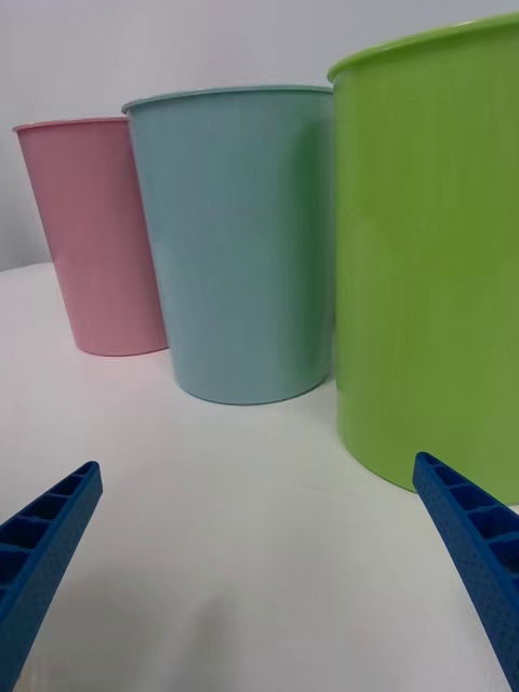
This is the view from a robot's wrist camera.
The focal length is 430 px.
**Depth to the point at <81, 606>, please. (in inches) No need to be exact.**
8 inches

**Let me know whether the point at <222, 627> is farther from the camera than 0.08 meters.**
Yes

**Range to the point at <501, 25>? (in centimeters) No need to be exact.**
15 centimeters

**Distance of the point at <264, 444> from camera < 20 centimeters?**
No

